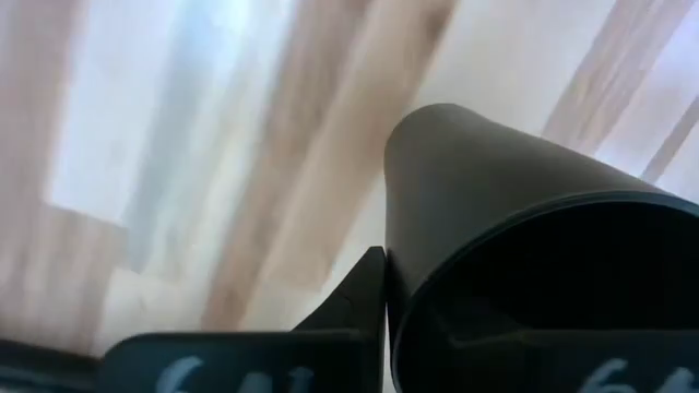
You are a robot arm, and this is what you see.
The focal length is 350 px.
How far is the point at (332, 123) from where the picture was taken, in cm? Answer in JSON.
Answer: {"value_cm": 20.9}
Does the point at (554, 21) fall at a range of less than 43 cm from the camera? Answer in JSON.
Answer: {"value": true}
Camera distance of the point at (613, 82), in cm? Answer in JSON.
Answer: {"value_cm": 22.1}
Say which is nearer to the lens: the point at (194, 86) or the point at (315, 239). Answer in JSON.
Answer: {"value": "point at (194, 86)"}
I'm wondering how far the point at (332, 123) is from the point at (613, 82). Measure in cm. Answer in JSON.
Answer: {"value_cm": 18.0}
